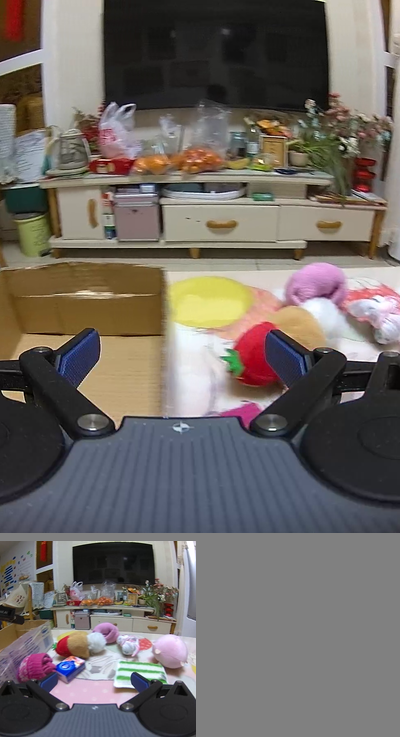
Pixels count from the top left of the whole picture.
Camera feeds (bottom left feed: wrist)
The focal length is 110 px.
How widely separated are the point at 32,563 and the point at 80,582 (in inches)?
45.61

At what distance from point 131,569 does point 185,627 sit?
1003 millimetres

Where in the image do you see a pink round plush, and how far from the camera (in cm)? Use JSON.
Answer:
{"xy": [170, 651], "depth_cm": 22.6}

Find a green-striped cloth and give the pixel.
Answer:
(139,671)

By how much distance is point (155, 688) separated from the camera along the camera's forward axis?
0.072m

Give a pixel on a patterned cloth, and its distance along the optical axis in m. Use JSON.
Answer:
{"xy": [95, 692], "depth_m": 0.209}

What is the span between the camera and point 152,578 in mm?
1203

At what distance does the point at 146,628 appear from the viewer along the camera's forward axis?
1.267m

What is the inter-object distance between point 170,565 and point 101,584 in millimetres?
1063

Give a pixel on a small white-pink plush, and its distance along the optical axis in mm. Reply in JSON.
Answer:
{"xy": [128, 645], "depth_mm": 304}

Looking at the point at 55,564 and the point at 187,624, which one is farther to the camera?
the point at 55,564

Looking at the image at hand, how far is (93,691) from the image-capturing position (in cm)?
21.1

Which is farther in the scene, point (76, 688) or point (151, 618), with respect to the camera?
point (151, 618)

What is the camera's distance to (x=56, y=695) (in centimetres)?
19.8

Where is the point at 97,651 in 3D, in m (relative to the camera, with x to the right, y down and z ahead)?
(-0.001, 0.038, 0.327)

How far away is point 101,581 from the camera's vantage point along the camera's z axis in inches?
53.72

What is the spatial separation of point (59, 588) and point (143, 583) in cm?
120.5

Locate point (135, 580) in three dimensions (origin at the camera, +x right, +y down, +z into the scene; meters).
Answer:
(0.493, -0.769, 1.271)

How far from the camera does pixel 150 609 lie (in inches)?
47.52

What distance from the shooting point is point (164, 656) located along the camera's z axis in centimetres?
23.6

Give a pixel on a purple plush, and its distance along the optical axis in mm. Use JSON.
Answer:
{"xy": [106, 632], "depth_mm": 378}

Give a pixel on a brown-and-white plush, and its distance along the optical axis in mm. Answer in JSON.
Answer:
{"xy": [83, 645], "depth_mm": 294}

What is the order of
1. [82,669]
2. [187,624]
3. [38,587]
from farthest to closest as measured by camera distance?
1. [38,587]
2. [187,624]
3. [82,669]
